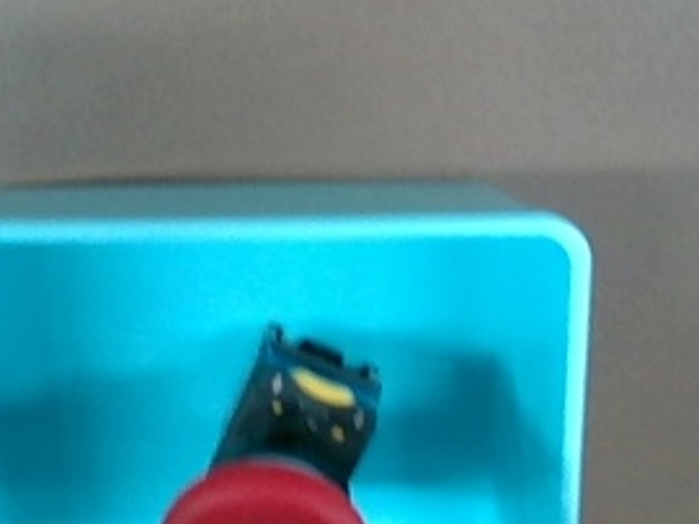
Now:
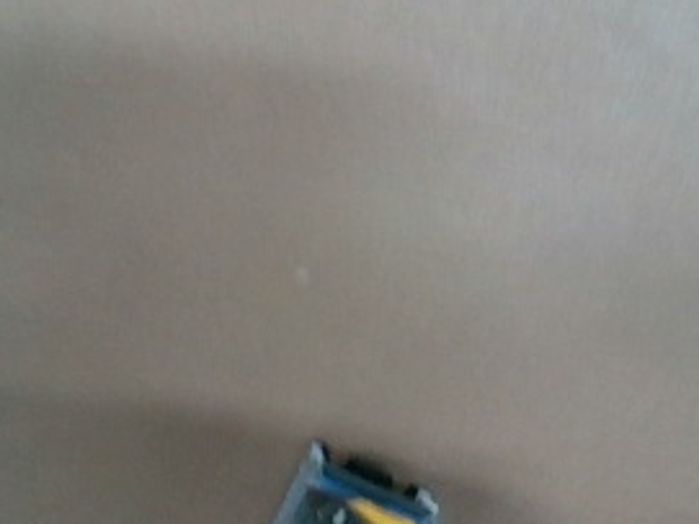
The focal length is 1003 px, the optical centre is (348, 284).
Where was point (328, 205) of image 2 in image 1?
out of view
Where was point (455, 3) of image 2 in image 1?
out of view
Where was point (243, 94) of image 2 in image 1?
out of view
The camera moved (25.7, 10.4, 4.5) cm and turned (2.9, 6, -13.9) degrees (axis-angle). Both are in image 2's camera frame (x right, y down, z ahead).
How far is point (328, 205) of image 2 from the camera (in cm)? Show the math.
In image 1: out of view, so can't triangulate
Estimated depth ~ 21.3 cm
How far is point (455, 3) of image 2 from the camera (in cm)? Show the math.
In image 1: out of view, so can't triangulate
Estimated depth ~ 20.4 cm
